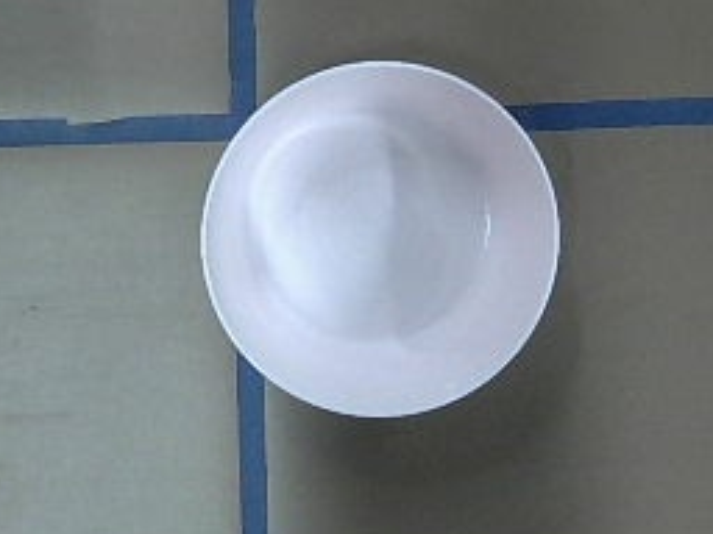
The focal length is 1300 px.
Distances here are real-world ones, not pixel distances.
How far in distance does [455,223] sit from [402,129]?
3.9 centimetres

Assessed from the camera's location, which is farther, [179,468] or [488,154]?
[179,468]

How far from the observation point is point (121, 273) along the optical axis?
1.550 feet

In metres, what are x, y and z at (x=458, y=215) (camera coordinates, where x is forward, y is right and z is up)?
(0.465, 0.036, 0.019)

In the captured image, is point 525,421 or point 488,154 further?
point 525,421

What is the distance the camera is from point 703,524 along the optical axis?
0.50m

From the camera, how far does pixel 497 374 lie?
0.49 metres

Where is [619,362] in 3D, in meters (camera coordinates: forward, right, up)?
(0.488, 0.097, -0.035)

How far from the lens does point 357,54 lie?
1.508 ft

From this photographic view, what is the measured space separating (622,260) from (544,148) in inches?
2.00

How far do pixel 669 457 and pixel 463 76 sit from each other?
164 mm

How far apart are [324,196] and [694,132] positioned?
0.14 m

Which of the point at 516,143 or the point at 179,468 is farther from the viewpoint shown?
the point at 179,468

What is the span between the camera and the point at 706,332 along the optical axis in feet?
1.60

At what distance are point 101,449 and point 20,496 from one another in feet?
0.12

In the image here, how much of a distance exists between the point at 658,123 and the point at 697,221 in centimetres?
3.9

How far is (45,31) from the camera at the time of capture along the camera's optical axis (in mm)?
454

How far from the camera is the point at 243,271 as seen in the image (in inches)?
18.13

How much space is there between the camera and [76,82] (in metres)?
0.46

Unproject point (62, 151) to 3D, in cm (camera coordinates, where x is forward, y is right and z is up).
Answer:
(46.2, -10.5, 4.1)

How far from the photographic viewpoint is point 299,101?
0.45 metres
